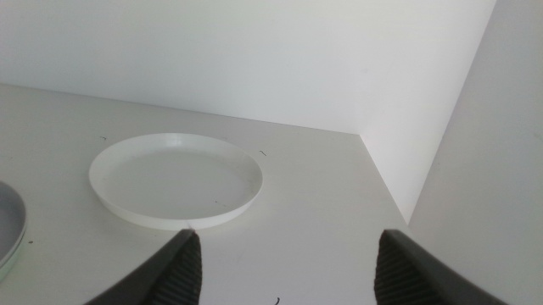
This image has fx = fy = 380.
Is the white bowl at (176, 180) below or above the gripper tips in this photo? above
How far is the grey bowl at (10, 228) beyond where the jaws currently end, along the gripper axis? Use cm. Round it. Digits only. 18
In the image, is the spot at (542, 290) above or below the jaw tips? below
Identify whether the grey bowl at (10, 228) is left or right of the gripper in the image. left
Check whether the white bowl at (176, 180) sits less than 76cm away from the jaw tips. yep
